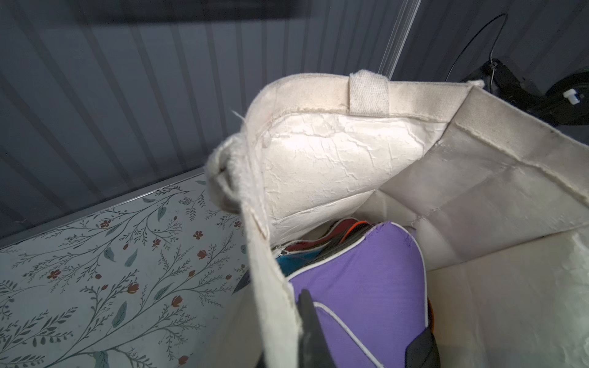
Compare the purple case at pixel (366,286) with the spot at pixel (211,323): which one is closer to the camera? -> purple case at pixel (366,286)
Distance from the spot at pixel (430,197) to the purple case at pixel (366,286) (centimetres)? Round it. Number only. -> 12
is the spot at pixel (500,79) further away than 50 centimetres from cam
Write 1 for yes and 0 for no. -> 0
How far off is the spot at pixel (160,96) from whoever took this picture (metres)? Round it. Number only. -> 0.38
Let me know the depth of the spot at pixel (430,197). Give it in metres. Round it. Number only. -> 0.24
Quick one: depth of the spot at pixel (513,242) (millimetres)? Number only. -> 203
